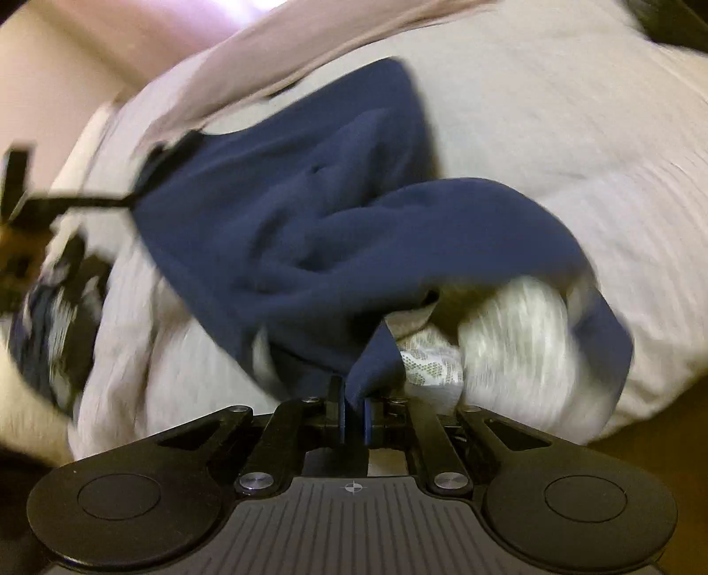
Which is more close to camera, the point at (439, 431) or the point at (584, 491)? point at (584, 491)
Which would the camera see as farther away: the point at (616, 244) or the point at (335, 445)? point at (616, 244)
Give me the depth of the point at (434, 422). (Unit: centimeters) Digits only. 8.3
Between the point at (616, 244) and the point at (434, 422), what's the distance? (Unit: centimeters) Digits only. 23.6
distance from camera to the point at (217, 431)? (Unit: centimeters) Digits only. 7.4
